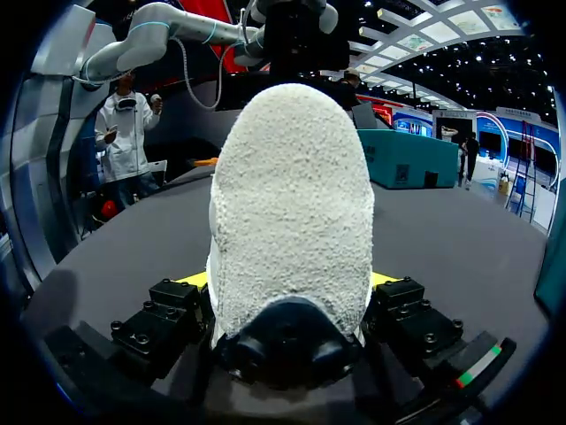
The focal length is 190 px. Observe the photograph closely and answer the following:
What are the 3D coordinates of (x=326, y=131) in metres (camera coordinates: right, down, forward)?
(0.015, -0.026, 0.061)

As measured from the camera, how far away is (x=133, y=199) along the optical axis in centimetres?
105.5

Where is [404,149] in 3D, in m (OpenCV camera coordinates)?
(0.281, -0.130, 0.362)

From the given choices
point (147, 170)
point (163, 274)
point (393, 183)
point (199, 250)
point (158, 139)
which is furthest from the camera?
point (158, 139)

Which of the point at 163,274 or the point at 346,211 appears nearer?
the point at 346,211

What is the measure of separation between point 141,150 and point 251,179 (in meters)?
1.524

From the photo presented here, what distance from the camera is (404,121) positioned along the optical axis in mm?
5413

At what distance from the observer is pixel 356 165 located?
0.209 ft

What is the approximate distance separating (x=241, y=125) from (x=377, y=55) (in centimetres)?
712.8

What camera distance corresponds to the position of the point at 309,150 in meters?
0.061

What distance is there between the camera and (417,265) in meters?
0.148

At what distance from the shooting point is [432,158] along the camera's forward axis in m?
0.375

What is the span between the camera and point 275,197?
0.060m

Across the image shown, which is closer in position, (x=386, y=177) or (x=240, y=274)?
(x=240, y=274)

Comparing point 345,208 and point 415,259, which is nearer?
point 345,208

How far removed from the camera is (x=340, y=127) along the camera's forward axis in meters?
0.063

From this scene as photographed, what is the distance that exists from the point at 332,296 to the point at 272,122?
64 mm

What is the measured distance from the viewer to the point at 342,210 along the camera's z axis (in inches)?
2.38

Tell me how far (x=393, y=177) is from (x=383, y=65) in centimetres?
720.3

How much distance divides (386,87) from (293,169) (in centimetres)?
772.7

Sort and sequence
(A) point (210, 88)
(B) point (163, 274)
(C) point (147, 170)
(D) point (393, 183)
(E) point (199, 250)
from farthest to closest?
(A) point (210, 88) → (C) point (147, 170) → (D) point (393, 183) → (E) point (199, 250) → (B) point (163, 274)

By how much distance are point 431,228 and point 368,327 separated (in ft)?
0.738

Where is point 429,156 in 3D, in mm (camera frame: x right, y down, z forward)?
(379, -127, 373)
